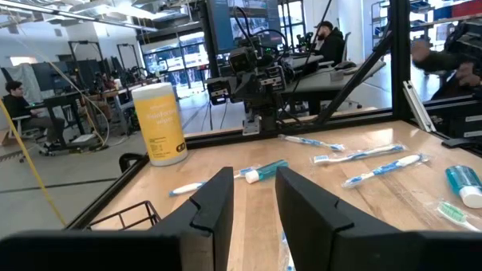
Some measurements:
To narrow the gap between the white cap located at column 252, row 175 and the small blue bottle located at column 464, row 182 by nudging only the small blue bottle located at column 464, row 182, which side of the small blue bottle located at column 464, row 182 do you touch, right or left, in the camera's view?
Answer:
Right
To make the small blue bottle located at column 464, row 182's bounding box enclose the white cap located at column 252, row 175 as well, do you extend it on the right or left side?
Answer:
Left
